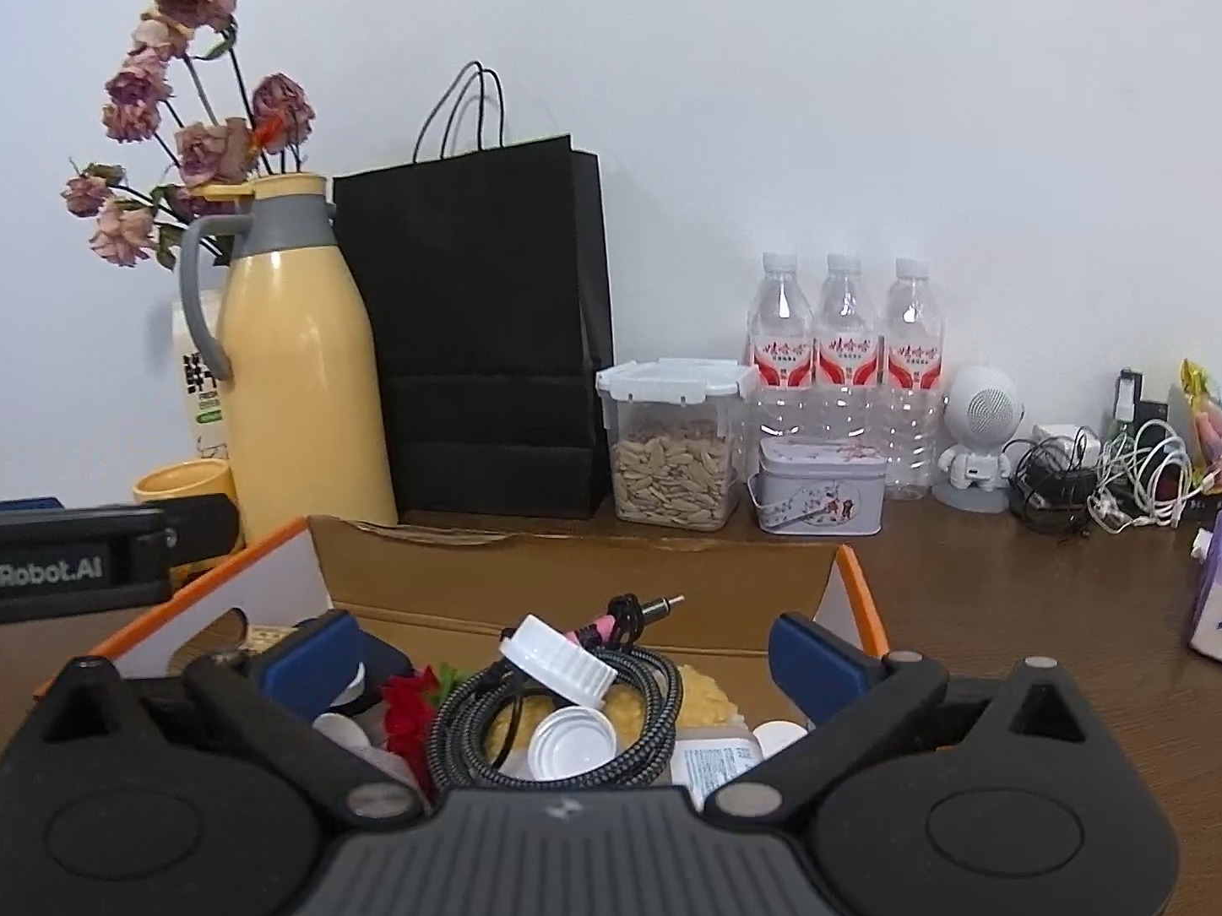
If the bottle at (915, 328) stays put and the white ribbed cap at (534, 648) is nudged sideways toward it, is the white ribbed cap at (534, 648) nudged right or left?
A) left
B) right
B
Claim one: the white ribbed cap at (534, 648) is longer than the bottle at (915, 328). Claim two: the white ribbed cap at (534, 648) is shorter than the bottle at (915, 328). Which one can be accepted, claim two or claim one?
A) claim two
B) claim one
A
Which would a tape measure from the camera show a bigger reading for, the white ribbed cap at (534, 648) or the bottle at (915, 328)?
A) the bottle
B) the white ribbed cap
A
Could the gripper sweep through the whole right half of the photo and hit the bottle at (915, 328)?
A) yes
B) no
A
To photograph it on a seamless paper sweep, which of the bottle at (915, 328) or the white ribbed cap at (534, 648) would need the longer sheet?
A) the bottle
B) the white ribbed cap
A
